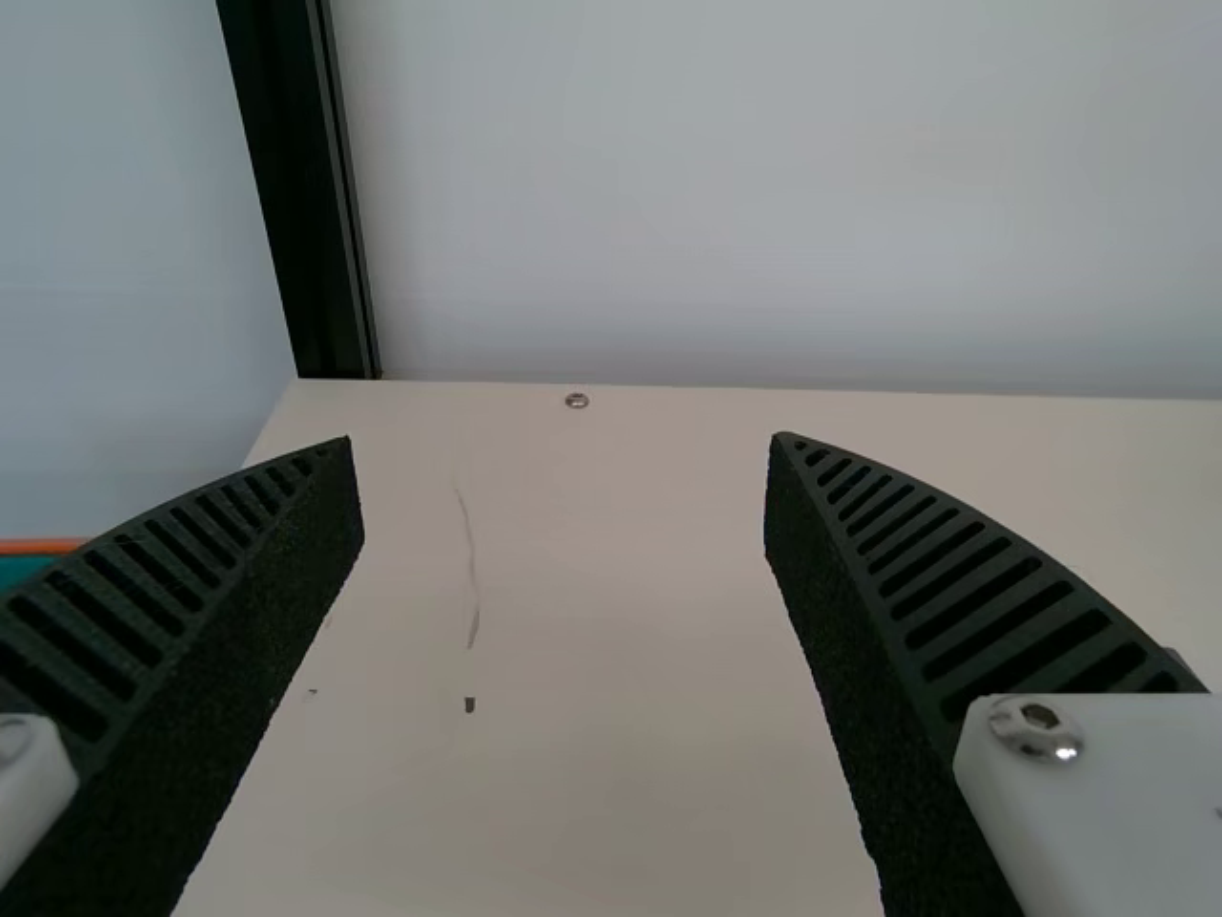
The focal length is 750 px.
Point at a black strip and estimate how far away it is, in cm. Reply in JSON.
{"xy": [281, 42], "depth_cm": 34.8}
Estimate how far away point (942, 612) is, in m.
0.086
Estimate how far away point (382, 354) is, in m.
0.495
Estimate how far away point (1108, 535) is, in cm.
37.7
